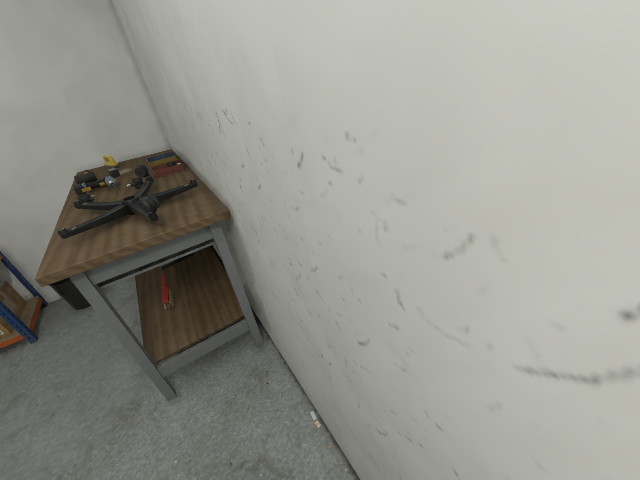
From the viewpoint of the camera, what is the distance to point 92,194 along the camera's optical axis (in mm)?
1543

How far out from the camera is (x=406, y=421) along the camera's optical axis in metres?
0.514

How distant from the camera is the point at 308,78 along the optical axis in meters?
0.356

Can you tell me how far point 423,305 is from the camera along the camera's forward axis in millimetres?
340

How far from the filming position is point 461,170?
0.753 ft

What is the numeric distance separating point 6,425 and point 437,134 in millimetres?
2339

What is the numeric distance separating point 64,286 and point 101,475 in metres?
1.361

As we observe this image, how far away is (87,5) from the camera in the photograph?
173.6 cm

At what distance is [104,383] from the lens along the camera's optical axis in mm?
1583

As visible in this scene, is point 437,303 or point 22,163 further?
point 22,163

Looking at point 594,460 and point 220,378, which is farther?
point 220,378

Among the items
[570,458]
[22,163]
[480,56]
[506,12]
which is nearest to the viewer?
[506,12]

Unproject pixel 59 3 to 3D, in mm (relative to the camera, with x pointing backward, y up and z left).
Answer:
(-1673, 1403, 1545)

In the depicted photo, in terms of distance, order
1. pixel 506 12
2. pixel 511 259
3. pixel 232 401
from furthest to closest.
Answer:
pixel 232 401
pixel 511 259
pixel 506 12

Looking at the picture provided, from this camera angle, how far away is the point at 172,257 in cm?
121.1

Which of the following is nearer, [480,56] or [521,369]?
[480,56]

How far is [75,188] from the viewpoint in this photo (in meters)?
1.528

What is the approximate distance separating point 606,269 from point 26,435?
7.355 ft

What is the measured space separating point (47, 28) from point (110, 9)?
375 mm

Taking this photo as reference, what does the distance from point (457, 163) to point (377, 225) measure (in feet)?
0.453

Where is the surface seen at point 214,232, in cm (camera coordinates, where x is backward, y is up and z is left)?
(-121.6, 3.2, 45.5)

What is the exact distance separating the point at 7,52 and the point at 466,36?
8.491 feet

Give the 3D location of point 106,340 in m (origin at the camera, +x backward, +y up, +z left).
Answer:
(-1.848, -0.658, 1.399)
